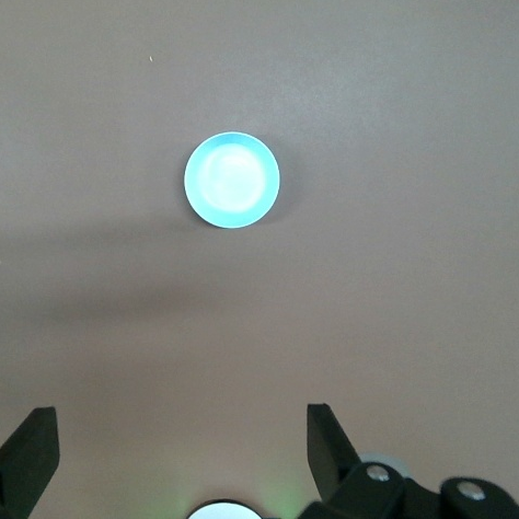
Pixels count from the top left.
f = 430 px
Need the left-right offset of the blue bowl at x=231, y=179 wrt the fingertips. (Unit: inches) About 1.7 in right.
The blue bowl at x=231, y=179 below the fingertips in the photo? No.
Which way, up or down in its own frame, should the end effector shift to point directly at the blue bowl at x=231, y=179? Move the gripper up.
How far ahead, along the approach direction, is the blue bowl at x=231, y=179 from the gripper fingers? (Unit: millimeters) Still 414 mm.
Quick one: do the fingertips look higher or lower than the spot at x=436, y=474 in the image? The fingertips are higher in the image.
